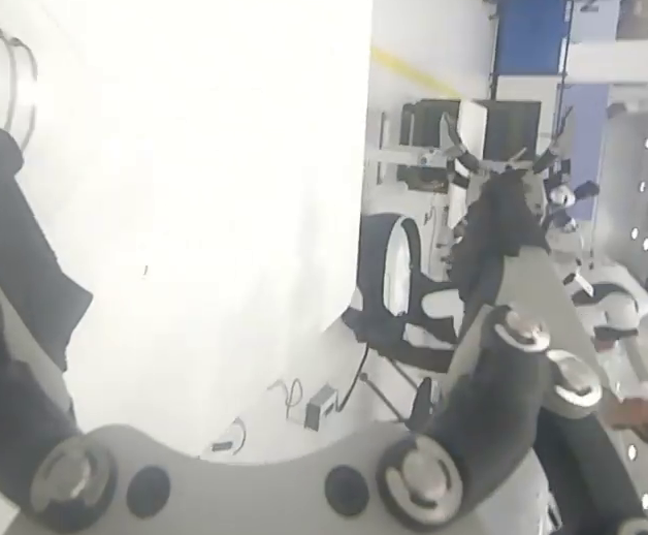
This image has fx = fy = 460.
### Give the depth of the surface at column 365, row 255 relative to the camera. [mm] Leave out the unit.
2617

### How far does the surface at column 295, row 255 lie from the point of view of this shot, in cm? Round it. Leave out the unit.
62

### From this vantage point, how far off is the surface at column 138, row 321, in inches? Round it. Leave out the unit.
14

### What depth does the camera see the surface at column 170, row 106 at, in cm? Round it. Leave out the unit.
34

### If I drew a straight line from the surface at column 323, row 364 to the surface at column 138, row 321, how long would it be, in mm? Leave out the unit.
2450

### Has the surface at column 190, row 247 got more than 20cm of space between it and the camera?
Yes.

